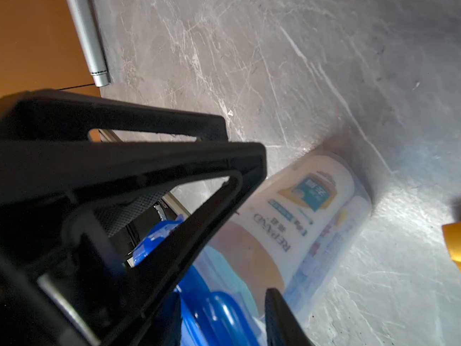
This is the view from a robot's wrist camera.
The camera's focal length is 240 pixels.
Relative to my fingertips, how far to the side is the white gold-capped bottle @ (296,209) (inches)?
Roughly 1.6 inches to the right for the white gold-capped bottle @ (296,209).
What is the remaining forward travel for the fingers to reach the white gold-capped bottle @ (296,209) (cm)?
It's 4.9 centimetres.
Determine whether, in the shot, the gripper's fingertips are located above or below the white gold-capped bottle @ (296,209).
In the shot, the gripper's fingertips are below the white gold-capped bottle @ (296,209).
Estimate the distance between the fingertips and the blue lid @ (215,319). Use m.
Distance is 0.007 metres.
